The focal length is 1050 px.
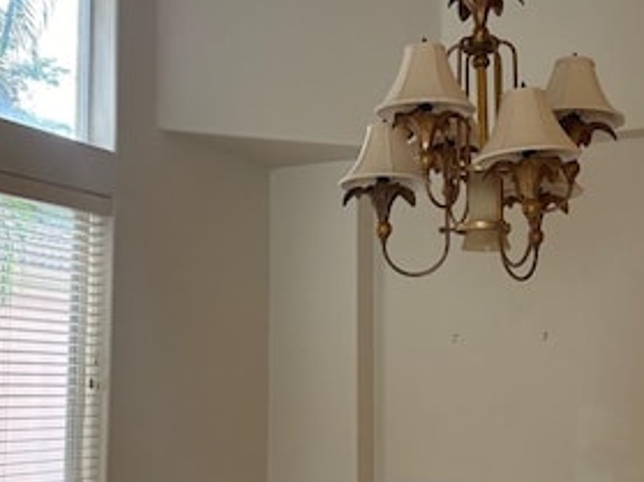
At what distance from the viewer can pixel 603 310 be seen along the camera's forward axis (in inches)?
186

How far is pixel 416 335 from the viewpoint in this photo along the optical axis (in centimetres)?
517

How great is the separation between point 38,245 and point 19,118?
498 mm

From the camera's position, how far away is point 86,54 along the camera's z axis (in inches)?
176

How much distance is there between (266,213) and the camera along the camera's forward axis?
545cm

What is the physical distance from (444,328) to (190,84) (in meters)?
1.68

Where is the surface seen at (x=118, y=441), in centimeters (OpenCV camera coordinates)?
(-84, 83, 434)

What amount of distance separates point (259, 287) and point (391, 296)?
67 centimetres

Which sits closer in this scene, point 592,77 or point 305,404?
point 592,77

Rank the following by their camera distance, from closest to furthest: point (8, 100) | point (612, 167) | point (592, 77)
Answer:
point (592, 77), point (8, 100), point (612, 167)

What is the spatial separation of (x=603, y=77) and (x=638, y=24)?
268 mm

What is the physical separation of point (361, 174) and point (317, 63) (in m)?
2.05

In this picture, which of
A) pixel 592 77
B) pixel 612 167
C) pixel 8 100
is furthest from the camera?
pixel 612 167

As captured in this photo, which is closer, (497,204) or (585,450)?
(497,204)

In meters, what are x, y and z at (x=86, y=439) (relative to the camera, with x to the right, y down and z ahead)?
(-0.95, 0.80, 4.25)

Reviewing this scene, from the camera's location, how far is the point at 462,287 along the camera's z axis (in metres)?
5.08

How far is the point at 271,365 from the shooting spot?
17.6 ft

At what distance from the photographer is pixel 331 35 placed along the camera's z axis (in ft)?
16.2

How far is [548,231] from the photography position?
16.1 feet

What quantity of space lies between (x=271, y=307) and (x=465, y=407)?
1120 mm

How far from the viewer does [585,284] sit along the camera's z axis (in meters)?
4.77

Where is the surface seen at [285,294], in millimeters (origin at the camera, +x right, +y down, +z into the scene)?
(-188, 273, 5375)
